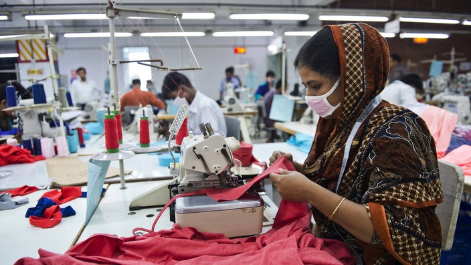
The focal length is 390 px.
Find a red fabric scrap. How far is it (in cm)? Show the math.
Position in the image: (63, 194)
Opposite edges: (39, 198), (81, 191)
Size in pixels = √((81 - 39)² + (198 - 191)²) = 43 px
Physical size ≈ 15.7 cm
Distance from the camera = focal length × physical size / size in pixels = 390 × 15.7 / 43 = 142.4 cm
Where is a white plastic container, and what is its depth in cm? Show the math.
Position in the image: (221, 214)
Opposite edges: (175, 212), (263, 217)
Size in pixels = √((263 - 175)² + (217 - 212)²) = 88 px
Physical size ≈ 24.3 cm
Distance from the camera = focal length × physical size / size in pixels = 390 × 24.3 / 88 = 107.7 cm
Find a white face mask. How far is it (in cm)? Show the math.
Position in the image: (322, 102)
Opposite edges: (314, 110), (340, 79)
Size in pixels = √((340 - 314)² + (110 - 79)²) = 40 px
Physical size ≈ 11.5 cm
Distance from the camera = focal length × physical size / size in pixels = 390 × 11.5 / 40 = 112.1 cm
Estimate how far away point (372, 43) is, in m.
1.022
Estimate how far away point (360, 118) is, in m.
1.053
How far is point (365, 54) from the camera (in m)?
1.013
